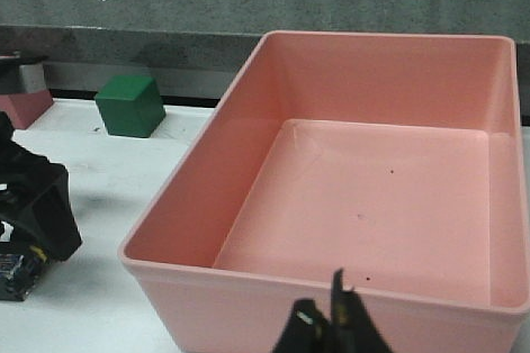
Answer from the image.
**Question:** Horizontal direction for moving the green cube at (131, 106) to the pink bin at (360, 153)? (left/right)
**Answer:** right

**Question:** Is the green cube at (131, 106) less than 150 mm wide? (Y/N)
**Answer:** Y

